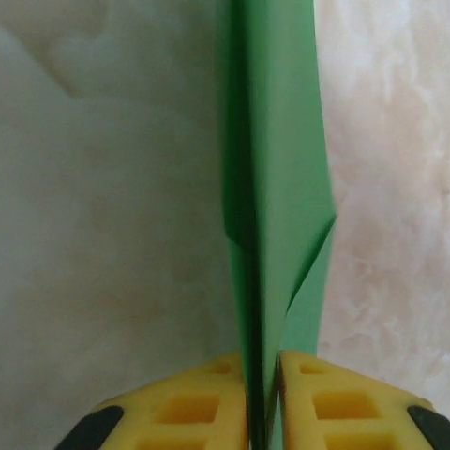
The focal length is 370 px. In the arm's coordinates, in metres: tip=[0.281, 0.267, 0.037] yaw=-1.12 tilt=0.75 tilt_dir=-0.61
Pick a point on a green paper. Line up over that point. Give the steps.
Green paper: pixel (277, 203)
Where the gripper would land: (203, 331)
Error right in the image ≈ 0.030 m
Error up in the image ≈ 0.040 m
Image right, in the arm's axes = (cos(yaw), sin(yaw)) = (cos(-1.12), sin(-1.12)) = (0.436, -0.900)
Image up, in the arm's axes = (-sin(yaw), cos(yaw)) = (0.900, 0.436)
Move = error right · image right + error up · image up = 0.030 · (0.436, -0.900) + 0.040 · (0.900, 0.436) = (0.049, -0.010) m
New position = tip + move = (0.281, 0.267) + (0.049, -0.010) = (0.330, 0.257) m
Distance to move = √(0.049² + (-0.010)²) = 0.050 m
Already lined up (within 0.02 m)? 0.050 ≥ 0.02, so no
